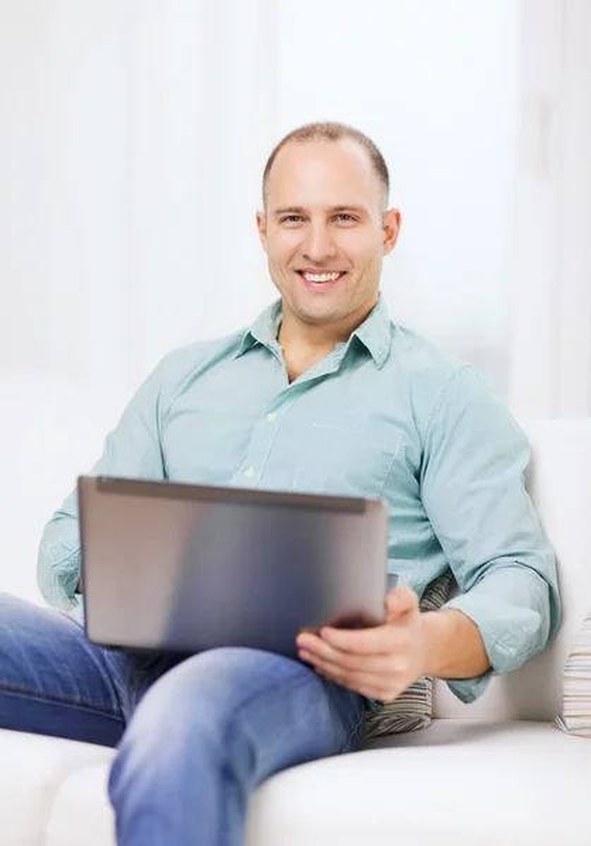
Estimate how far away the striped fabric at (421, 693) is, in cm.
337.3
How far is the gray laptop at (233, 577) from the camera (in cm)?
311.5
